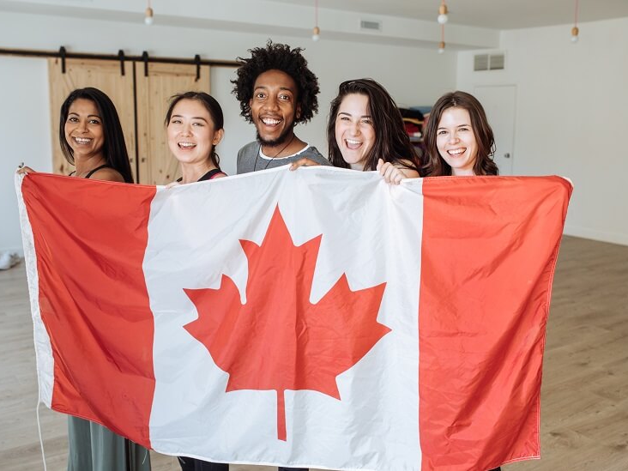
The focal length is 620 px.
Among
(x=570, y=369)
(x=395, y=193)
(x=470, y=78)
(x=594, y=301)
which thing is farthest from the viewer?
(x=470, y=78)

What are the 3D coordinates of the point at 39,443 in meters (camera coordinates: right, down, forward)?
(-1.22, 0.92, 2.78)

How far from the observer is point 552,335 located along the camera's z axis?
4253 millimetres

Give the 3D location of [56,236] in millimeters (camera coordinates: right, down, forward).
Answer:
(-812, 3, 1962)

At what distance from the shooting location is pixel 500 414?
175 cm

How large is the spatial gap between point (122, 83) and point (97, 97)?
4992 mm

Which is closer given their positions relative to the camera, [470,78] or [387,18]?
[387,18]

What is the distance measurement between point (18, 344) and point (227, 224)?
2.79 metres

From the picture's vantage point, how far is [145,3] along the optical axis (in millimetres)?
6166

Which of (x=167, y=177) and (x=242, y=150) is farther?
(x=167, y=177)

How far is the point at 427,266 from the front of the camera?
1.78 meters

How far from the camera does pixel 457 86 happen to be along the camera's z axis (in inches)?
384

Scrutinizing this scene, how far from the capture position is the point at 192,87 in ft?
23.9

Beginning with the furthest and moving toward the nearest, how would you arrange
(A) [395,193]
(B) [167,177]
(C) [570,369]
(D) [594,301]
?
(B) [167,177], (D) [594,301], (C) [570,369], (A) [395,193]

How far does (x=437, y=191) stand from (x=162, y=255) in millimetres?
861

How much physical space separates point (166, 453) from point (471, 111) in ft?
4.72

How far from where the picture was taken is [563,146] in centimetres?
821

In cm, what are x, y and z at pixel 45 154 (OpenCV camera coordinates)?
(-285, -85, 659)

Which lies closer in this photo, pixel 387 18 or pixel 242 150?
pixel 242 150

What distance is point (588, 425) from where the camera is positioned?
298 cm

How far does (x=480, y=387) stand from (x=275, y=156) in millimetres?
1088

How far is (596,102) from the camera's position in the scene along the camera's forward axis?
7711 mm

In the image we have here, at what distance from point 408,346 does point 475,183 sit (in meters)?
0.51
